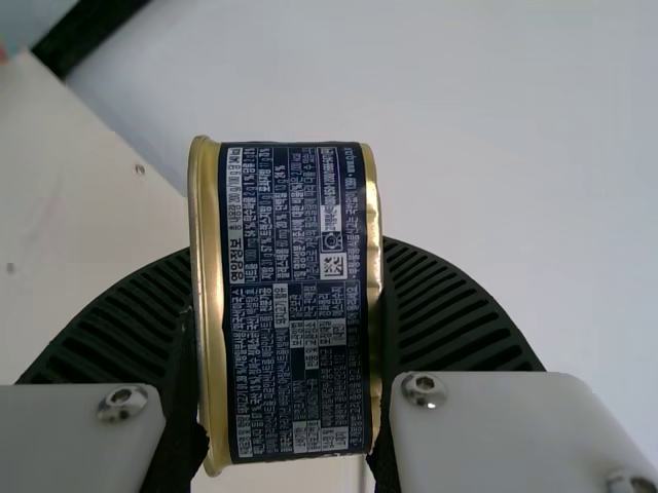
Q1. Camera distance of the point at column 128, row 253? I need it in centimeters. Just the number.
A1. 46.4

Q2. How far does the point at column 415, row 178 lie from the point of view of this shot? I need it in centimeters. Just the number.
A2. 59.6

Q3. How far from the camera would you say the point at column 646, row 282 is? I need it in centimeters. Just the number.
A3. 67.1

Q4. I want the one farther from the camera, the point at column 653, row 270 or the point at column 389, row 106.
A4. point at column 653, row 270

Q5. Depth of the point at column 605, row 160 from the viewer? I need it in centimeters. Just the number.
A5. 56.5

